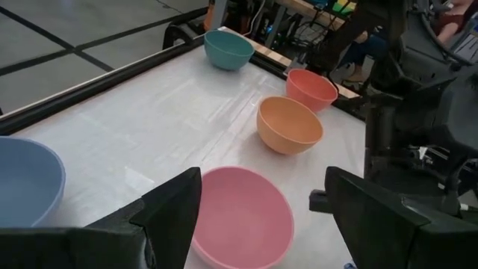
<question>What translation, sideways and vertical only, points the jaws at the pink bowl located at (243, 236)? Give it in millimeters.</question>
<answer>left: 8 mm; down: 197 mm</answer>
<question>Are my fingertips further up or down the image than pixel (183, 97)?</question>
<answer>down</answer>
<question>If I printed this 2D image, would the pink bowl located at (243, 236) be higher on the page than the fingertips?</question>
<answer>no</answer>
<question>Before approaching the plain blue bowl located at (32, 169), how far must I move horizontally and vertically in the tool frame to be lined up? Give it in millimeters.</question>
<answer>left: 279 mm; down: 89 mm</answer>
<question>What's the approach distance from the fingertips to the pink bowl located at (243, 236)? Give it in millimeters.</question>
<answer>180 mm</answer>
